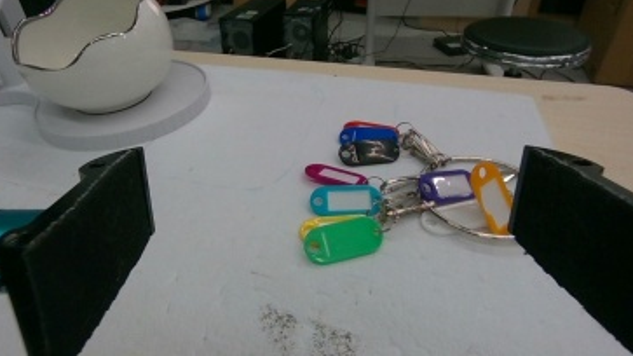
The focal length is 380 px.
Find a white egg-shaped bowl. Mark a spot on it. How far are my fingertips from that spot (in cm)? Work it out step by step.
Where the fingertips would meet: pixel (319, 168), depth ≈ 11.2 cm
White egg-shaped bowl: pixel (93, 47), depth ≈ 29.0 cm
Forward = object depth - fingertip depth = 29.0 - 11.2 = 17.8 cm
Right of the fingertips ≈ -15.9 cm
Down from the fingertips ≈ -8.2 cm
Straight-line distance = √(forward² + right² + down²) = √(17.8² + (-15.9)² + (-8.2)²) = 25.2 cm
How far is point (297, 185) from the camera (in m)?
0.274
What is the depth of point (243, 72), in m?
0.443
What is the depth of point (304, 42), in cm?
177.9
